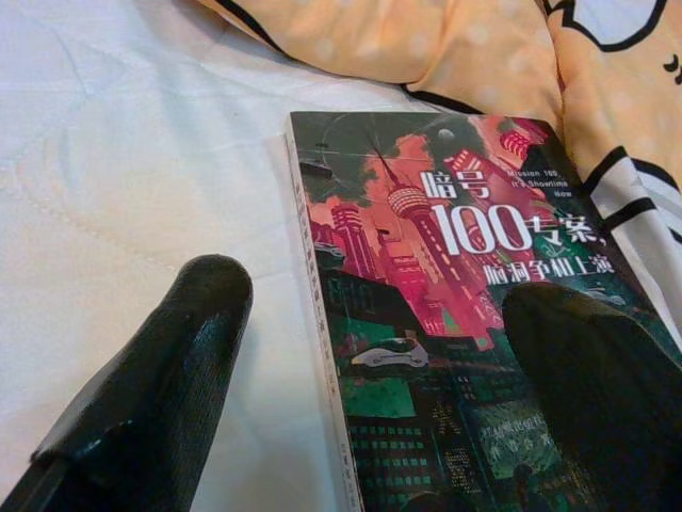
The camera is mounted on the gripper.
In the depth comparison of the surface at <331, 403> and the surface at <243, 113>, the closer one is the surface at <331, 403>.
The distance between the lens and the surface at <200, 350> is 7cm.
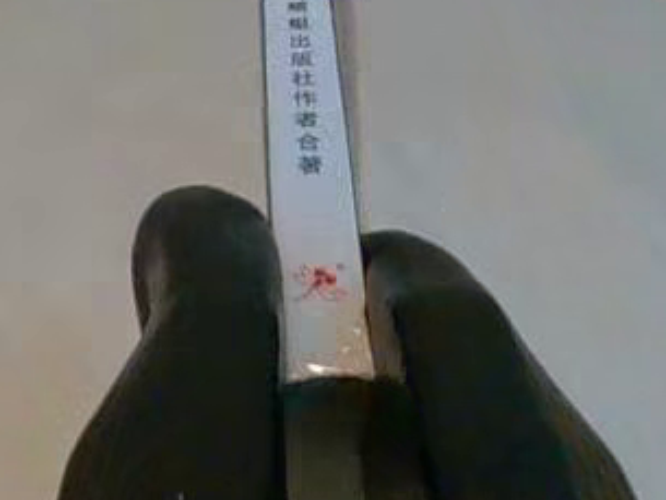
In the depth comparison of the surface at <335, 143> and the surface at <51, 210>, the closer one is the surface at <335, 143>.
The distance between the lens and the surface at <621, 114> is 54cm.
